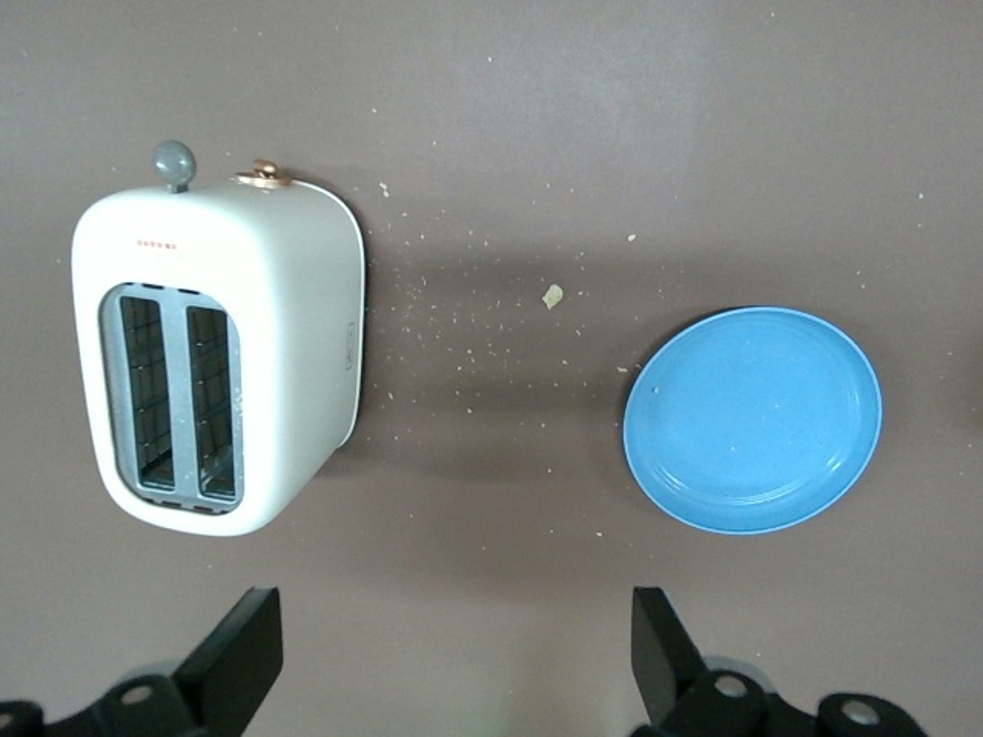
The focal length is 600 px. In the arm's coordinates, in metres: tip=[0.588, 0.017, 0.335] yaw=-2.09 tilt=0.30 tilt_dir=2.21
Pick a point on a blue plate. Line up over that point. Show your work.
Blue plate: at (753, 415)
Where the gripper would land: (535, 300)
Offset right in the image ≈ 0.178 m
Offset up in the image ≈ -0.093 m
Image right, in the arm's axes = (cos(yaw), sin(yaw)) = (cos(-2.09), sin(-2.09)) = (-0.496, -0.868)
Image up, in the arm's axes = (-sin(yaw), cos(yaw)) = (0.868, -0.496)
Move = offset right * image right + offset up * image up = 0.178 * (-0.496, -0.868) + (-0.093) * (0.868, -0.496) = (-0.169, -0.108) m
Target = tip + move = (0.588, 0.017) + (-0.169, -0.108) = (0.419, -0.091) m
Distance to move = sqrt((-0.169)^2 + (-0.108)^2) = 0.201 m
Lined up to begin with (within 0.02 m)? 0.201 >= 0.02, so no
